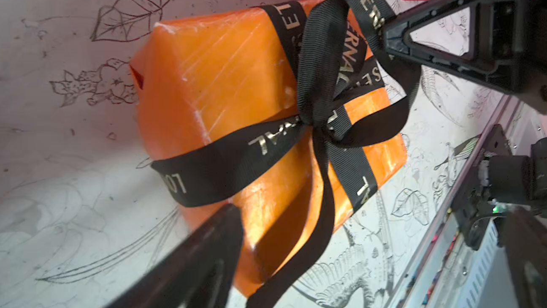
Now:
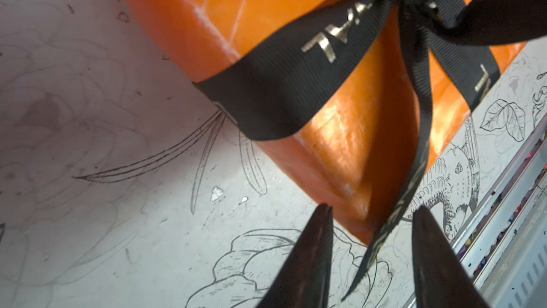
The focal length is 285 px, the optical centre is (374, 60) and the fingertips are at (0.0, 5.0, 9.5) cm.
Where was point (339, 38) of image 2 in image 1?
[272, 140]
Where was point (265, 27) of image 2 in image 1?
[230, 127]
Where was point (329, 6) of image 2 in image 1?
[269, 122]
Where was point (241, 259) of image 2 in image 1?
out of view
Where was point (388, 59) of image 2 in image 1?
[300, 161]
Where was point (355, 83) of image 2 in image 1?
[275, 172]
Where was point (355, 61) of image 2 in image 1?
[279, 156]
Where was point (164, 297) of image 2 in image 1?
out of view
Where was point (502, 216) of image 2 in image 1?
[416, 299]
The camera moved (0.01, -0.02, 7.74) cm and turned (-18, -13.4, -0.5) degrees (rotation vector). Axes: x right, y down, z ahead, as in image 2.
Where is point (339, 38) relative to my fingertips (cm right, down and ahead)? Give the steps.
In image 1: (272, 140)
Lens distortion: small
Without the rotation = (272, 140) rotated by (18, 13.4, 0.5) degrees = (345, 46)
Parallax in y = 46 − 38 = 8 px, too small to triangulate
Depth by eye ≈ 8.4 cm
Right of the camera = (x − centre x) × depth / focal length = (339 − 374) × 8.4 / 285 = -1.0 cm
Down from the camera = (y − centre y) × depth / focal length = (38 − 60) × 8.4 / 285 = -0.6 cm
Offset = (right, down, depth) − fingertips = (-1.0, -0.6, 8.4) − (0.0, 5.0, 9.5) = (-1.0, -5.6, -1.1) cm
Would closing now pinch that exact spot? no
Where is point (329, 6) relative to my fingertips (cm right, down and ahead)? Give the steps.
In image 1: (269, 122)
Lens distortion: small, but non-square pixels can throw off triangulation
Depth by eye ≈ 8.5 cm
Right of the camera = (x − centre x) × depth / focal length = (329 − 374) × 8.5 / 285 = -1.3 cm
Down from the camera = (y − centre y) × depth / focal length = (6 − 60) × 8.5 / 285 = -1.6 cm
Offset = (right, down, depth) − fingertips = (-1.3, -1.6, 8.5) − (0.0, 5.0, 9.5) = (-1.3, -6.6, -1.0) cm
Would closing now pinch that exact spot? no
